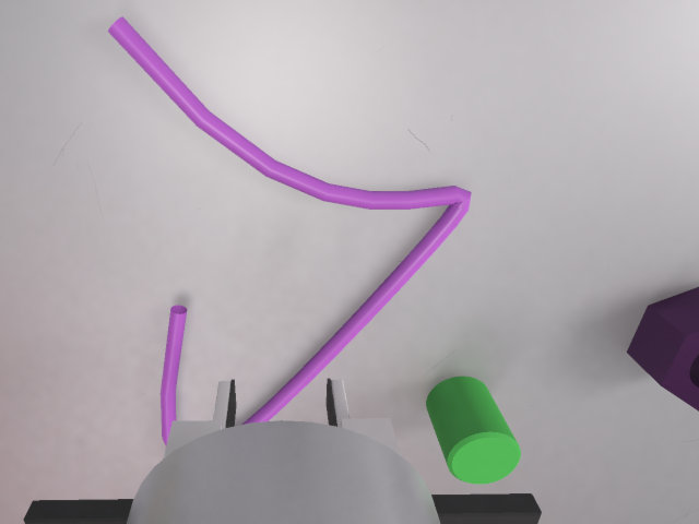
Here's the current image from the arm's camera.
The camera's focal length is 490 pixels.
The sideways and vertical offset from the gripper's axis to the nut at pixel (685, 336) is 140mm to the right and 11mm up.
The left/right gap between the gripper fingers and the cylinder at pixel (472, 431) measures 69mm to the right.
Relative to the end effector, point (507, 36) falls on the right.
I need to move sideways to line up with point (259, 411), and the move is 9mm to the left.
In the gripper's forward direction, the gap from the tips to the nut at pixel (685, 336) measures 15mm.
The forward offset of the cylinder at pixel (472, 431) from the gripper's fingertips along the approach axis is 5mm.
